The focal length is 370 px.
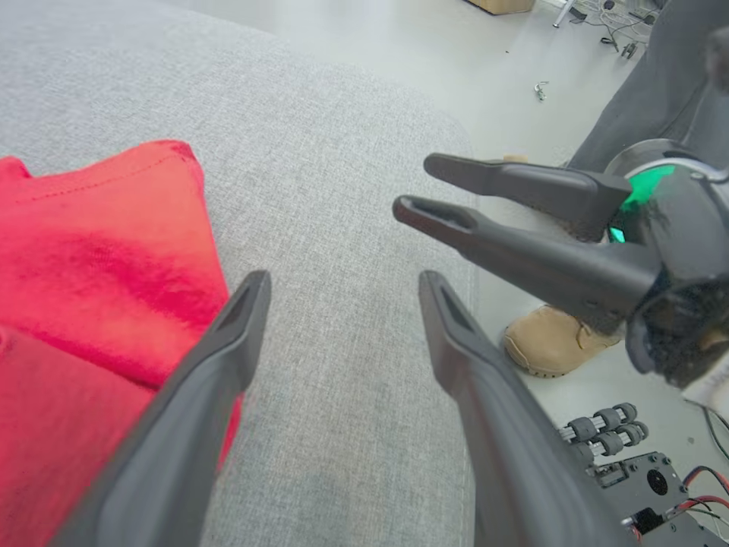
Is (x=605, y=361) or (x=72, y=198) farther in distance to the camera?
(x=605, y=361)

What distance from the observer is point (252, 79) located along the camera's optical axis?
11.42 inches

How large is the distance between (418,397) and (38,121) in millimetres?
272

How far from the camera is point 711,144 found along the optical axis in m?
0.406

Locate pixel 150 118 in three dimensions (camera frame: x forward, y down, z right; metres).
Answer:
(0.228, -0.102, -0.140)

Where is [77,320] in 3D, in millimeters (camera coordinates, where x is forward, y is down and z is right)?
(107, 15, -89)

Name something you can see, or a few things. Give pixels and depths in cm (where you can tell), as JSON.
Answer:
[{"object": "garment", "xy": [36, 267]}, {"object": "tan shoe", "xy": [550, 341], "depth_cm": 60.0}]

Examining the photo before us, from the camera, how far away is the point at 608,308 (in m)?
0.112

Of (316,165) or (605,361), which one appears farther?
(605,361)

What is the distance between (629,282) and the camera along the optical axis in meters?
0.106

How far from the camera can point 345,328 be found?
18.9 centimetres

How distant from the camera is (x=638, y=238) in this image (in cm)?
13.7

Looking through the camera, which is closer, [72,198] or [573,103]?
[72,198]

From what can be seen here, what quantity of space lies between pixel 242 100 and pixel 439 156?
179mm

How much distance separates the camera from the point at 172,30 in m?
0.312

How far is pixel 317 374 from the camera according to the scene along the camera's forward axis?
170mm

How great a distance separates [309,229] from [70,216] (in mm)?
119

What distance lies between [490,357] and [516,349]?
0.574 meters
